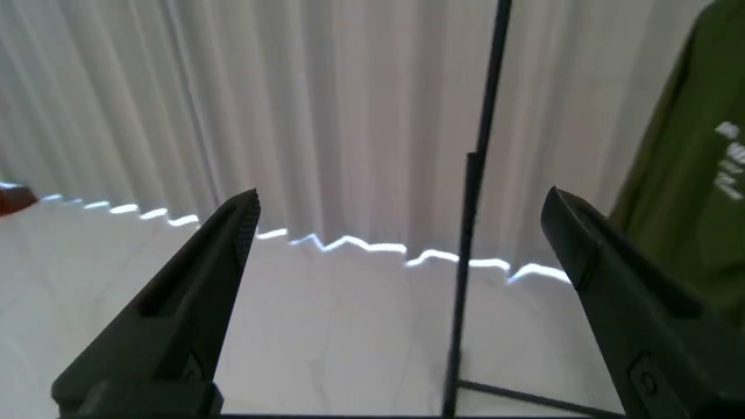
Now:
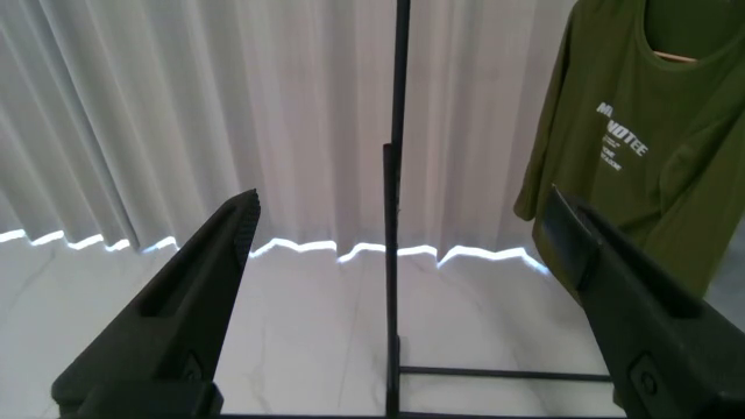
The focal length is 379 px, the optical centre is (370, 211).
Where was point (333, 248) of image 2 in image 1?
[402, 252]
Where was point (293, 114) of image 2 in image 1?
[377, 117]
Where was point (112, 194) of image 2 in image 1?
[208, 180]
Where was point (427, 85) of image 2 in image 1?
[516, 94]
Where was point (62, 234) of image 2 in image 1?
[165, 211]
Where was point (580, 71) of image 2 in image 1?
[699, 86]
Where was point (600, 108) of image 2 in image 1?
[720, 128]
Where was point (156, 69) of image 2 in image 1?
[256, 69]
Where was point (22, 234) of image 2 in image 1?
[135, 208]
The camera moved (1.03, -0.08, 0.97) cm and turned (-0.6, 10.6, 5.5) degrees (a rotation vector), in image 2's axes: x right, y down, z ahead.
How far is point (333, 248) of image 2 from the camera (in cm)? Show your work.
Match in image 1: (402, 252)
Lens distortion: small
Without the rotation = (402, 252) rotated by (0.6, -10.6, -5.5) degrees = (335, 248)
Shift in x = 335 - 333 = 2 px, too small to triangulate
Depth by eye ~ 163.2 cm
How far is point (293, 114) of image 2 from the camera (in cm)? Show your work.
Match in image 1: (377, 117)
Lens distortion: small
Without the rotation = (377, 117) rotated by (0.6, -10.6, -5.5) degrees = (297, 114)
Shift in x = 297 - 293 = 4 px, too small to triangulate
Depth by eye ~ 137.4 cm
